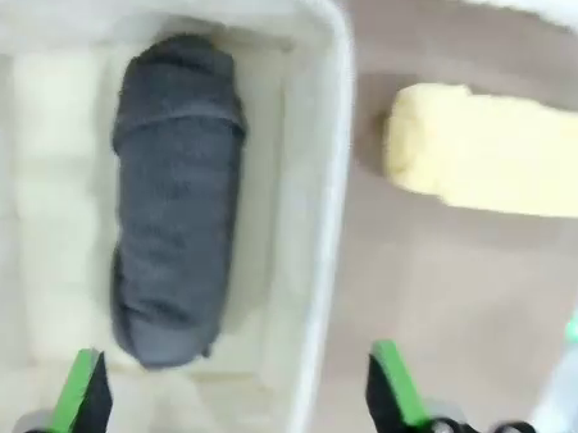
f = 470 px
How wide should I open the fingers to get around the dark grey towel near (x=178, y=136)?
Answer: around 7.0 centimeters
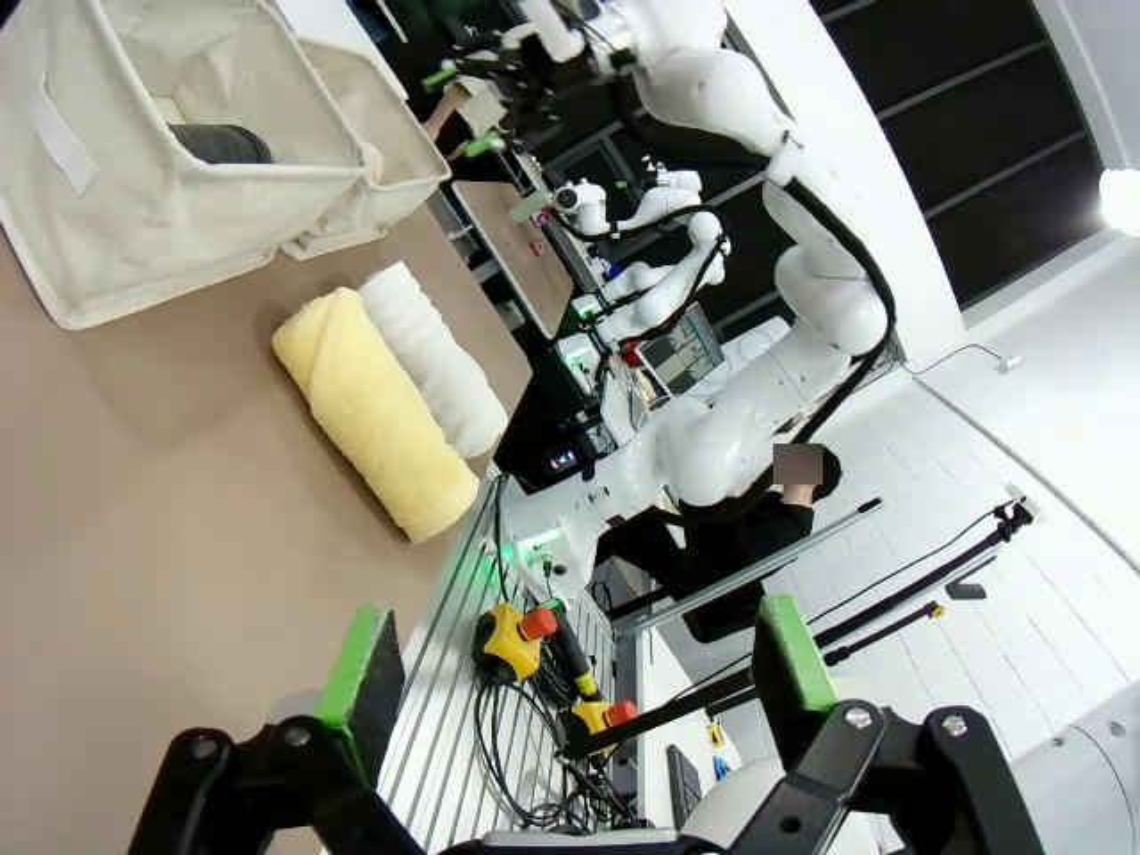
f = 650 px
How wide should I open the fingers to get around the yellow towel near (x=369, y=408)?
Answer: around 8.1 centimeters
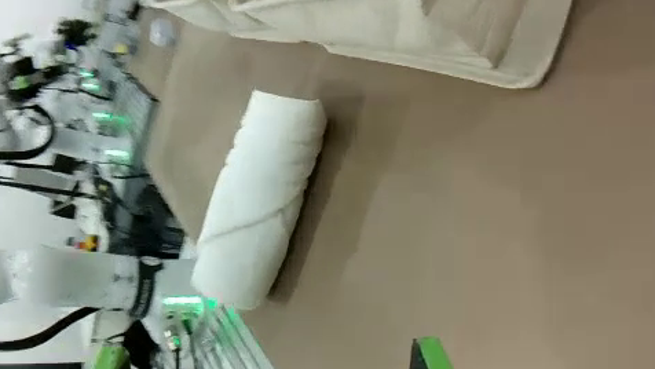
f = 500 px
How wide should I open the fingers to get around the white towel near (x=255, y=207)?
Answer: around 8.3 centimeters
